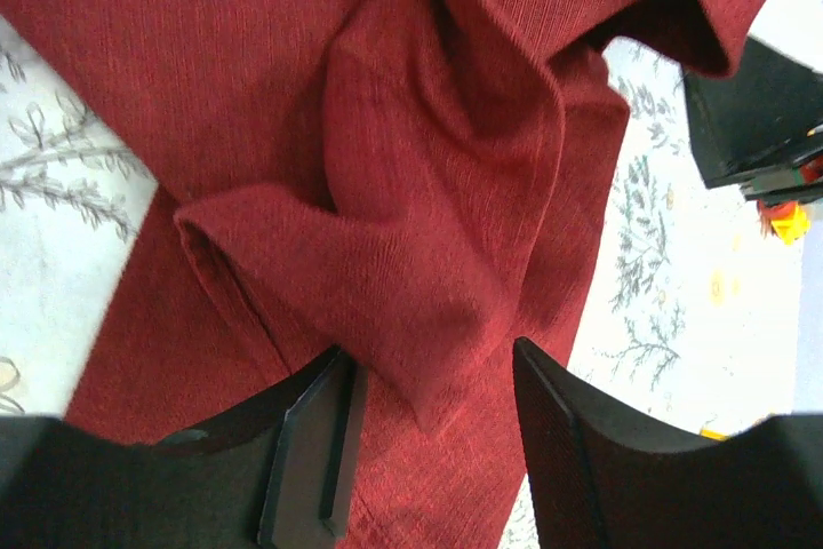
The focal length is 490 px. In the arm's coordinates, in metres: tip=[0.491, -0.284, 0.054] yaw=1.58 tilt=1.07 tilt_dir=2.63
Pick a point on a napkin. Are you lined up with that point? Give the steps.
Napkin: pixel (437, 287)
Spot straight below the gripper: (436, 341)
Gap right in the picture ~ -0.014 m
Gap up in the picture ~ 0.017 m
Picture right, in the arm's axes = (cos(yaw), sin(yaw)) = (cos(1.58), sin(1.58)) = (-0.009, 1.000)
Picture up, in the arm's axes = (-sin(yaw), cos(yaw)) = (-1.000, -0.009)
Move = gap right * picture right + gap up * picture up = -0.014 * (-0.009, 1.000) + 0.017 * (-1.000, -0.009) = (-0.017, -0.014) m
Target = tip + move = (0.491, -0.284) + (-0.017, -0.014) = (0.474, -0.298) m
Length of the move = sqrt((-0.017)**2 + (-0.014)**2) = 0.022 m
Lined up (within 0.02 m)? 0.022 >= 0.02, so no
